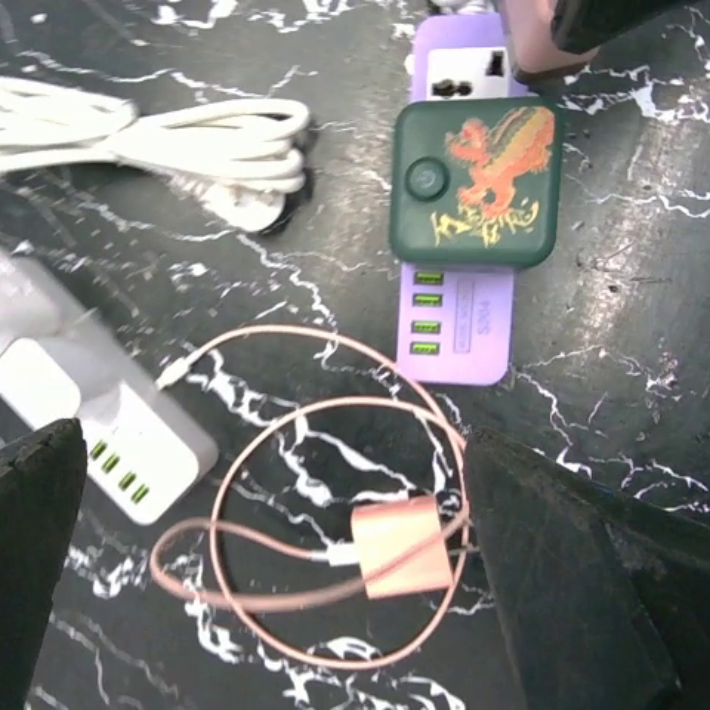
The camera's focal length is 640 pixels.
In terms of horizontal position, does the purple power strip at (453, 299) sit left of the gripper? no
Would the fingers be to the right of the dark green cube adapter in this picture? no
